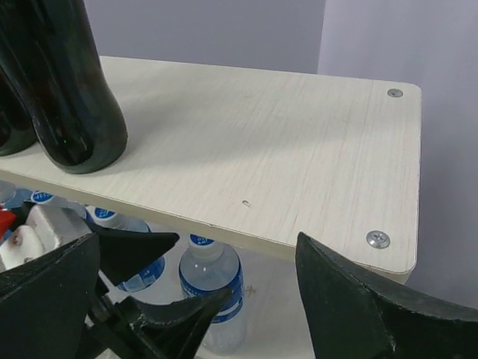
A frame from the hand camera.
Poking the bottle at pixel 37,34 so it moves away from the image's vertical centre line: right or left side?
right
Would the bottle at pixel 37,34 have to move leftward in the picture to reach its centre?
no
